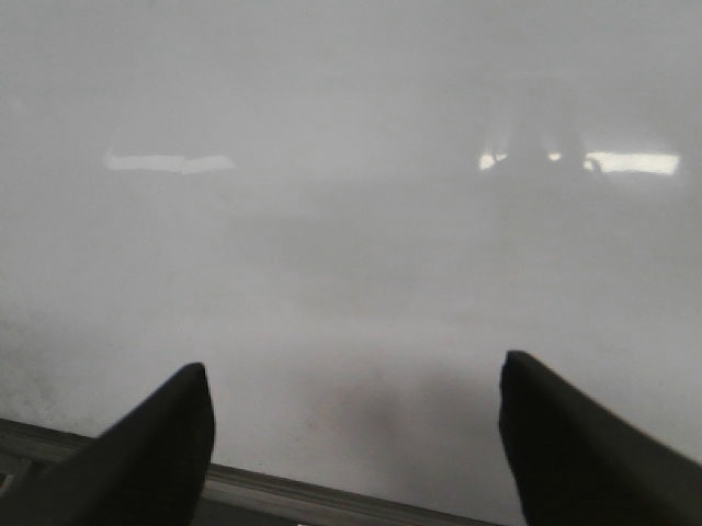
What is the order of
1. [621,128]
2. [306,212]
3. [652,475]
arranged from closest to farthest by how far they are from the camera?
1. [652,475]
2. [621,128]
3. [306,212]

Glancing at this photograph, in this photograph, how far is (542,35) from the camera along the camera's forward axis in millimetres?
186

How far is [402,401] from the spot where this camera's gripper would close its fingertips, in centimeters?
11.9

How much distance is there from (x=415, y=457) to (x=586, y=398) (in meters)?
0.15

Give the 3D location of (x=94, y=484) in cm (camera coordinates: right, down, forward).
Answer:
(-3.4, 3.1, 7.1)

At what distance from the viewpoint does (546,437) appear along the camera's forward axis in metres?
0.10

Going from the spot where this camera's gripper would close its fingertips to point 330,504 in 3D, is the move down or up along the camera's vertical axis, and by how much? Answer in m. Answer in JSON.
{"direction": "down", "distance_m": 0.081}

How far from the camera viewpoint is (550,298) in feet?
0.67

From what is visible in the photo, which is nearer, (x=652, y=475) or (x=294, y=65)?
(x=652, y=475)

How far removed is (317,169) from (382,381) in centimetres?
9.4

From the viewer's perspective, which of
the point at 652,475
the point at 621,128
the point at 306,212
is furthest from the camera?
the point at 306,212

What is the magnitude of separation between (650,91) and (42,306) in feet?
0.94

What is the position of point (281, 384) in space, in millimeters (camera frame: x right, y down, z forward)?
(-33, 60, 241)

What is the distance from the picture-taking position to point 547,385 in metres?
0.10

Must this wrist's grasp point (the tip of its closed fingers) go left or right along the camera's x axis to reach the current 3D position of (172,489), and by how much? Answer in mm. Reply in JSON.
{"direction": "left", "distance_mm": 32}

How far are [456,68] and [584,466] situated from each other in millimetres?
153

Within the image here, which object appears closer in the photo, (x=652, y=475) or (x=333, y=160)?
(x=652, y=475)

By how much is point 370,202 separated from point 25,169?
16.8cm

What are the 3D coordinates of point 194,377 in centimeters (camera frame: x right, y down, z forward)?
(-3.1, 2.5, 10.5)

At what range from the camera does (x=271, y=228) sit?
0.23 metres

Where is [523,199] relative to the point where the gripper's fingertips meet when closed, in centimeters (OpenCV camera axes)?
(6.2, -5.1, 8.3)

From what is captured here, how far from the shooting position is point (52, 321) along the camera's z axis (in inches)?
10.86

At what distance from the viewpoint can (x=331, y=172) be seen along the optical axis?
0.726 feet

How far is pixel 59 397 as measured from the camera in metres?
0.29

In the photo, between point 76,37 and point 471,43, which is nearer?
point 471,43

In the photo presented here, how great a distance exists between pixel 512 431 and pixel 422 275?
10.9cm

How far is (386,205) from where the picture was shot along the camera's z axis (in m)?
0.22
